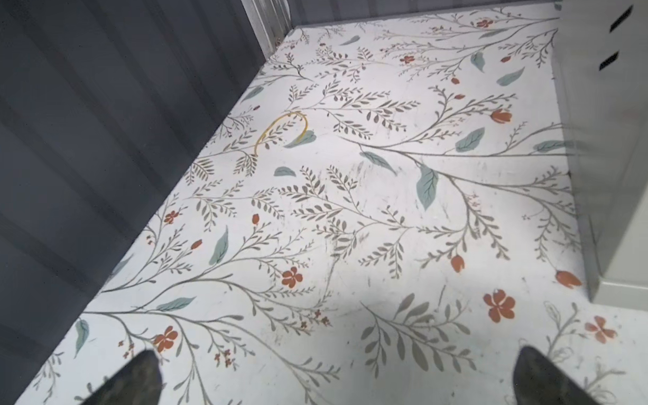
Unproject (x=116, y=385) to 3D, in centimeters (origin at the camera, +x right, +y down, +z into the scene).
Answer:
(-4.5, 3.7, 8.4)

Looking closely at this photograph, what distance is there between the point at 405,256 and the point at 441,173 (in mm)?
70

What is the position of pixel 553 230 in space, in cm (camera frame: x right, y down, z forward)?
(13.8, 1.5, 21.2)

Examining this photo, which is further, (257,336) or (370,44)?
(370,44)

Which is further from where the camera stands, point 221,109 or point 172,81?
point 221,109

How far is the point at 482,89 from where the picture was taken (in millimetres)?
304

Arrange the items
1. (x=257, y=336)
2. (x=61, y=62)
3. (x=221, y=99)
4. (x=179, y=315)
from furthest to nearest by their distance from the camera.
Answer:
1. (x=221, y=99)
2. (x=61, y=62)
3. (x=179, y=315)
4. (x=257, y=336)

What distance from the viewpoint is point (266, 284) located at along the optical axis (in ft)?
0.824

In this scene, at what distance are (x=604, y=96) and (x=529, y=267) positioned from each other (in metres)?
0.093

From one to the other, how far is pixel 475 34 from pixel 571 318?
284mm

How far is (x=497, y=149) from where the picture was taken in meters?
0.260

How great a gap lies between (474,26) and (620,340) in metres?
0.311

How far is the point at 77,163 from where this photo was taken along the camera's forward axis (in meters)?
0.320

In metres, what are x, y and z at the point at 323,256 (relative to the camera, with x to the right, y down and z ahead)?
(0.001, 0.033, 0.251)

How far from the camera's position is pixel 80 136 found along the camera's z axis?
0.319 m

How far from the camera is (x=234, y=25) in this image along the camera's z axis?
47.8 cm

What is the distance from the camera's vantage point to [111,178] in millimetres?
349

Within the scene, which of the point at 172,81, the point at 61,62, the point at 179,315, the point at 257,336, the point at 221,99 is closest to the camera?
the point at 257,336

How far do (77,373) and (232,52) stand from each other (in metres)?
0.378

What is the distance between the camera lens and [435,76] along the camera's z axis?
13.16 inches

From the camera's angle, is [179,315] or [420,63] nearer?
[179,315]

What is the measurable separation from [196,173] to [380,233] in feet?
0.647

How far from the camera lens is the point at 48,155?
0.981ft
